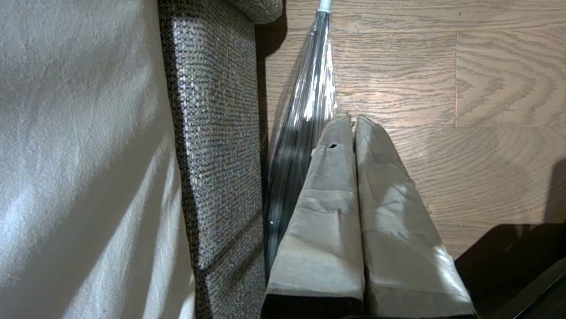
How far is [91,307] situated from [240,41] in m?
0.268

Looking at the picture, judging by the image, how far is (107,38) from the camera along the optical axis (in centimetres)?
17.3

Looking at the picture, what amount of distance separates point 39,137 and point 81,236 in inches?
1.60

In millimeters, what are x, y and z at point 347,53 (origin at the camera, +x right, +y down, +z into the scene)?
(88, -145, 539)

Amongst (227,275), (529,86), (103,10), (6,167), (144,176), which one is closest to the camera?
(6,167)

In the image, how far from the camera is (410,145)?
542 mm

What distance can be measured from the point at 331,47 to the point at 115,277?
437 millimetres

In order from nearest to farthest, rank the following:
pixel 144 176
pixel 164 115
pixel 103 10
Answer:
pixel 103 10
pixel 144 176
pixel 164 115

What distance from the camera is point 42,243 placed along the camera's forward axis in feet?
0.437

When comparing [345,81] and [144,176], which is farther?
[345,81]

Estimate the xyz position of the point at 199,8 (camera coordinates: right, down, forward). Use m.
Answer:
(-0.054, -0.098, 0.260)

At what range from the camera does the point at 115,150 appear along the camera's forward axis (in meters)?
0.176

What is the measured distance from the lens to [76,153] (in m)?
0.151

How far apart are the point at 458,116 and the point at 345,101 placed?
157 mm

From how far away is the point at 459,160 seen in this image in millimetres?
535

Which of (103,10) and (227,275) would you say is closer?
(103,10)

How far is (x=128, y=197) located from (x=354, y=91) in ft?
1.346

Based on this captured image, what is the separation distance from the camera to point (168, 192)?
0.743 ft

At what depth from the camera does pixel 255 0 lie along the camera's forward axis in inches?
12.76

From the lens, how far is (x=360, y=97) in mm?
543

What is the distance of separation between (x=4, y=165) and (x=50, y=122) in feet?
0.076

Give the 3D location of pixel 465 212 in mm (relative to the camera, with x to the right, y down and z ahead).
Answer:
(256, 75, 543)
